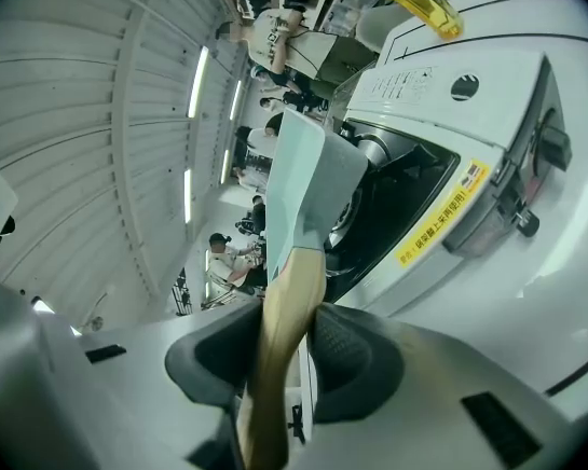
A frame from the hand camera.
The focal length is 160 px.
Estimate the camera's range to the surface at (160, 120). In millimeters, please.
About 1788mm.
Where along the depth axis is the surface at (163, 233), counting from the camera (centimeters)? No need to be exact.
It's about 306cm away.
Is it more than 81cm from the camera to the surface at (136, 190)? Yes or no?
yes
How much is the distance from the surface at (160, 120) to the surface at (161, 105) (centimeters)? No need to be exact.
About 25cm apart.
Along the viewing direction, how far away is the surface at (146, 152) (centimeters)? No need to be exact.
The surface at (146, 152) sits about 180cm away.
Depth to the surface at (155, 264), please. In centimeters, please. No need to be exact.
294cm, roughly.
